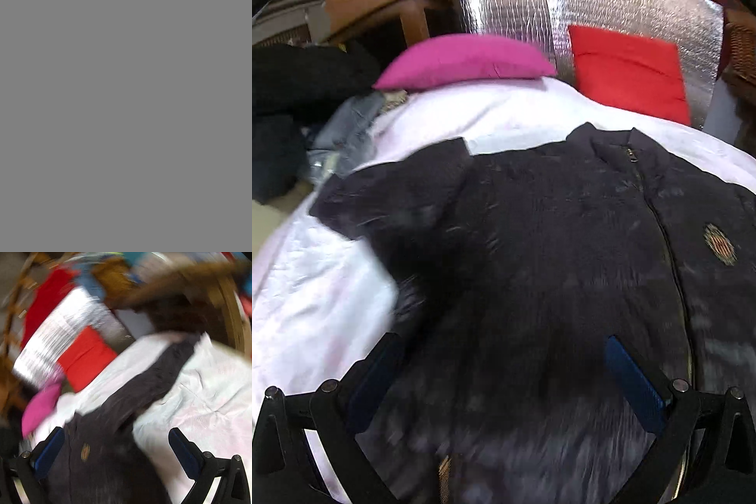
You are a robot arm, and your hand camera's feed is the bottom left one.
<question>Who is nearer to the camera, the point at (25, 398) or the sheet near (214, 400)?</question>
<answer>It's the sheet near (214, 400).</answer>
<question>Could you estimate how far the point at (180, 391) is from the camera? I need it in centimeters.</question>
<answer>Around 29.3 cm.</answer>
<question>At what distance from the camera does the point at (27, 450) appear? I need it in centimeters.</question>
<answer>The camera is 55.7 cm from the point at (27, 450).</answer>
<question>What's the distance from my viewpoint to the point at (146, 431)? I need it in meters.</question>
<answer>The camera is 0.275 m from the point at (146, 431).</answer>
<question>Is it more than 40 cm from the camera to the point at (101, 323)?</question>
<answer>yes</answer>
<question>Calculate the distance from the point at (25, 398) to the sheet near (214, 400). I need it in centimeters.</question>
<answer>127.8 cm</answer>
